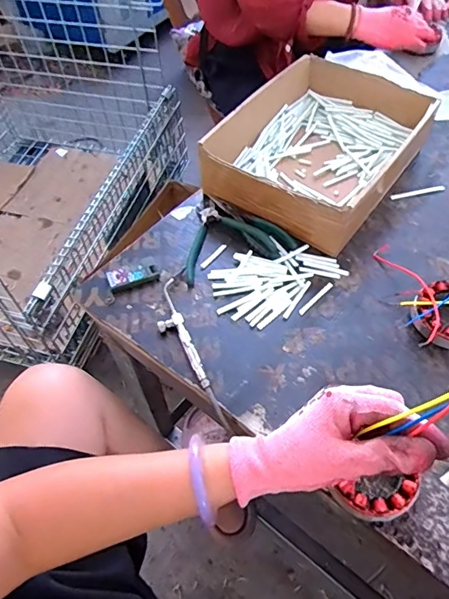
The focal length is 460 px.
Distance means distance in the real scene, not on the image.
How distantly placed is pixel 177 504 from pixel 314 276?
35.5cm

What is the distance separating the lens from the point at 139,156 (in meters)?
1.13

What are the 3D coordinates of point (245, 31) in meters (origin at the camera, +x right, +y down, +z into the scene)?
(0.046, -0.593, 1.022)

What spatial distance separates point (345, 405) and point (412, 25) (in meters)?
0.86

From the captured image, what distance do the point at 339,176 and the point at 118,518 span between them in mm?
582

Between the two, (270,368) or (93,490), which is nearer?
(93,490)

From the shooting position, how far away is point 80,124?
149.7 cm

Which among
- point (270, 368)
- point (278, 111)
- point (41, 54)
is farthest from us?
point (41, 54)

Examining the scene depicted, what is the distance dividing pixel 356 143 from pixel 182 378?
1.616ft

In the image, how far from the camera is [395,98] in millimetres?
783

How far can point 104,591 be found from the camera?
0.46 meters

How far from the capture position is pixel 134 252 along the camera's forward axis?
648 mm

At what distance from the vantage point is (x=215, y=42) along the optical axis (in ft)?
3.71

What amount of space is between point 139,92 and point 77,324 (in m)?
0.74

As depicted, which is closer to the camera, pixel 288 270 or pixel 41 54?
pixel 288 270

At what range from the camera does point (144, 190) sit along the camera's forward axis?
4.024 feet

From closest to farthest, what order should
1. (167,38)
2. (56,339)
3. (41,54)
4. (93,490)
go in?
1. (93,490)
2. (56,339)
3. (167,38)
4. (41,54)

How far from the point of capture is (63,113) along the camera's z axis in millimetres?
1484

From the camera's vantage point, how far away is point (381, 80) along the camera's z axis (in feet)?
2.56

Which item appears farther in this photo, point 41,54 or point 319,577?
point 41,54

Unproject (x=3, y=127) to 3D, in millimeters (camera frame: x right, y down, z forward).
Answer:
(-723, -564, 1515)

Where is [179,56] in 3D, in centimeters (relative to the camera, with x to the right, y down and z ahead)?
(-12.3, -65.7, 125.1)

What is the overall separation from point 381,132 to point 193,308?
1.469 feet
